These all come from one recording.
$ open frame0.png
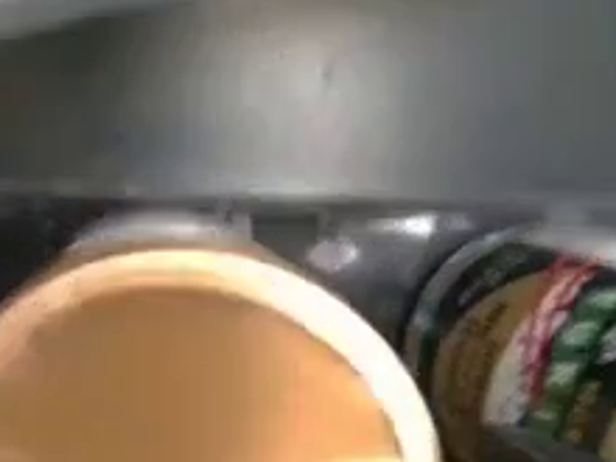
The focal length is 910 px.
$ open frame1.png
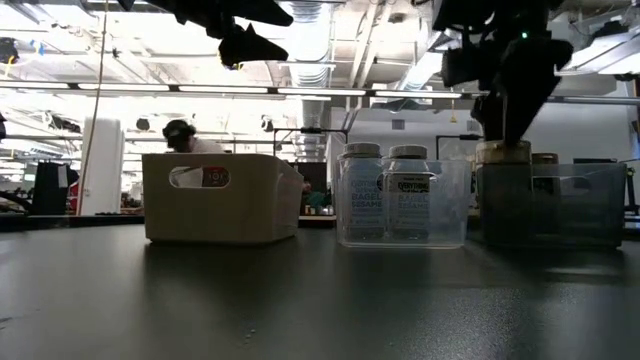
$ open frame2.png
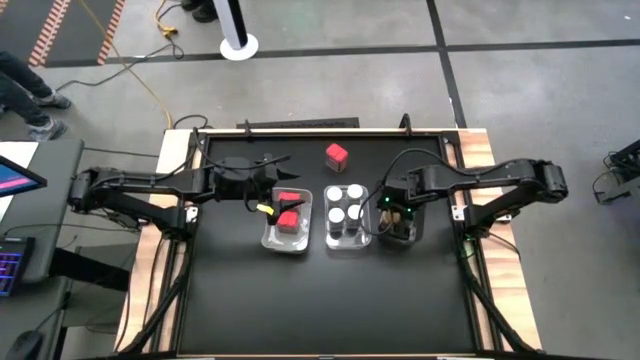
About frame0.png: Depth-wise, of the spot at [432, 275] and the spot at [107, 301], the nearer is the spot at [107, 301].
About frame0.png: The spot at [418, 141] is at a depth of 8 inches.
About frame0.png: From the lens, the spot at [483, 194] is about 9 inches away.
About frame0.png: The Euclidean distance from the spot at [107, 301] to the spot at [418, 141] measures 5 inches.
